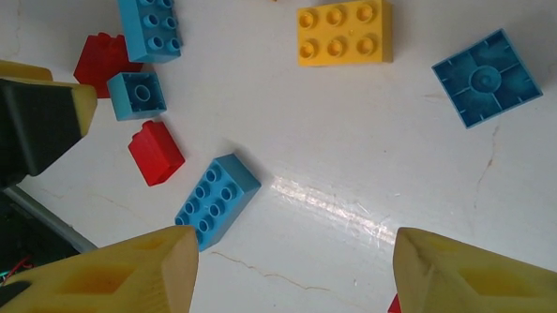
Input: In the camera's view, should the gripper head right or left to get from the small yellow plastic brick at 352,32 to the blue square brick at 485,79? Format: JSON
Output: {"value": "right"}
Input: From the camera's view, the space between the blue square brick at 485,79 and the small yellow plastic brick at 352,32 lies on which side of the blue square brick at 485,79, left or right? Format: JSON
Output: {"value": "left"}
